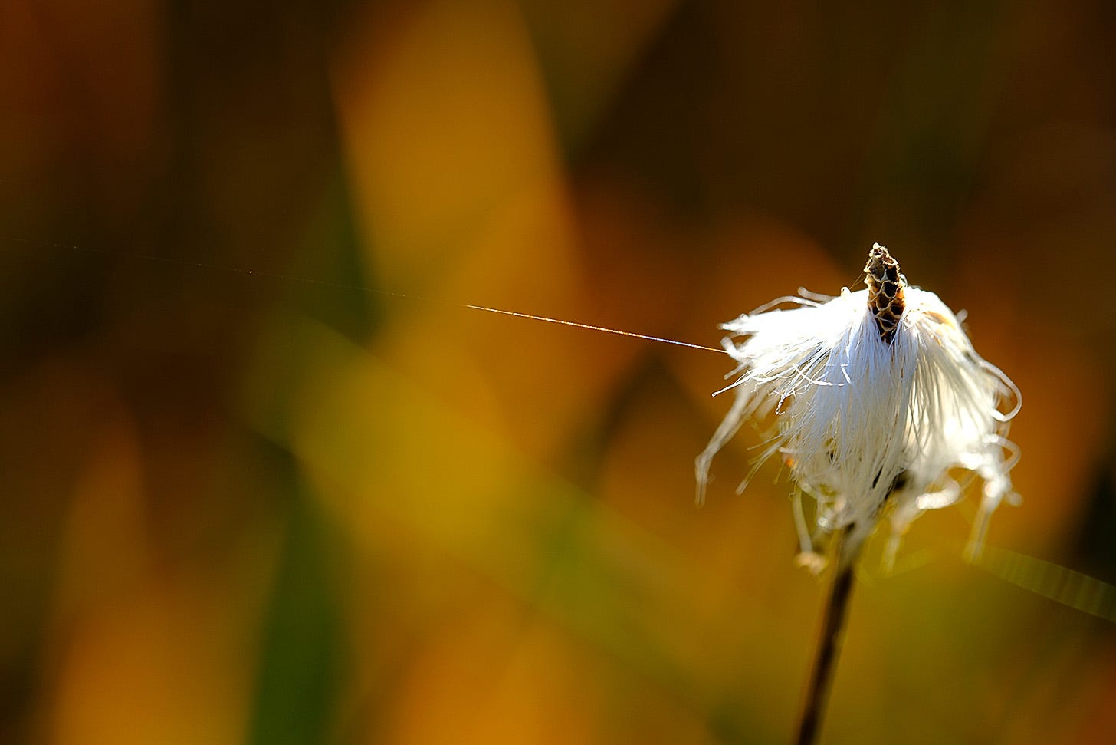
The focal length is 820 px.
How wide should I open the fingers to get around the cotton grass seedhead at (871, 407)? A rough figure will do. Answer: 3 cm.
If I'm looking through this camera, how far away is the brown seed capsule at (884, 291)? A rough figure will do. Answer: 7 cm.
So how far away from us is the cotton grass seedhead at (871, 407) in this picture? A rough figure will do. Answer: 8 cm.
